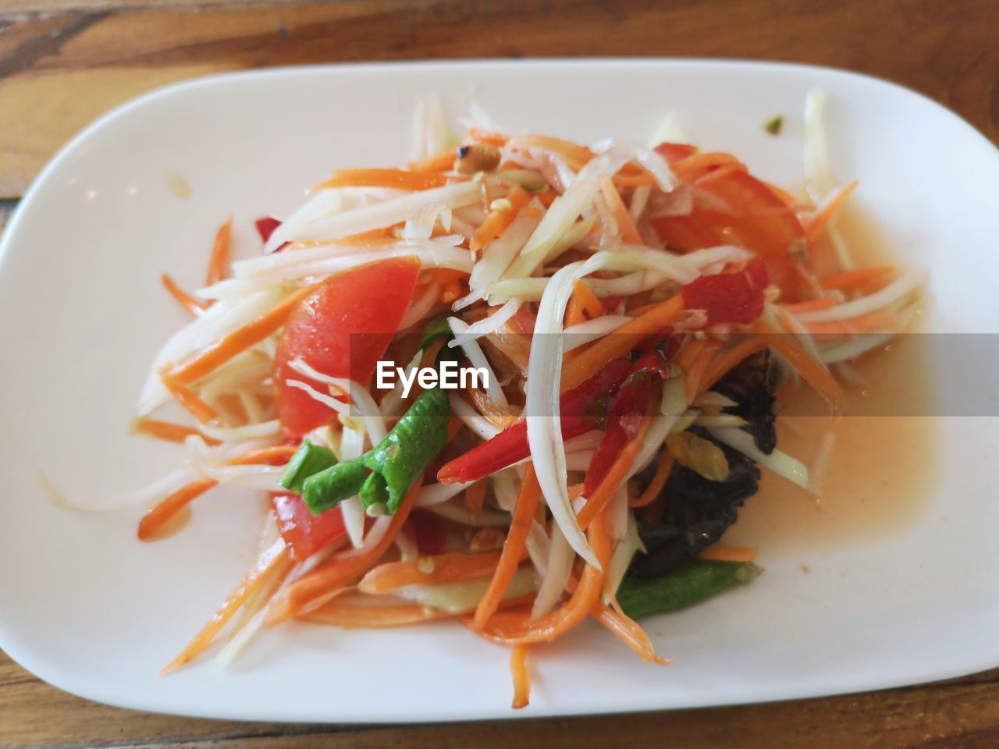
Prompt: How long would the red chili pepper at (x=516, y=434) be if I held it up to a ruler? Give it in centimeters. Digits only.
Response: 4.7

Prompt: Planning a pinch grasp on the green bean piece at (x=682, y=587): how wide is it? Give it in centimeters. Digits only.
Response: 0.9

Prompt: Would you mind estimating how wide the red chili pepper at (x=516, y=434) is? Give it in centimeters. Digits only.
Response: 0.9

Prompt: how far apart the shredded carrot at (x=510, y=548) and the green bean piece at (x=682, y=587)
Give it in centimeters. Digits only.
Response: 4.1

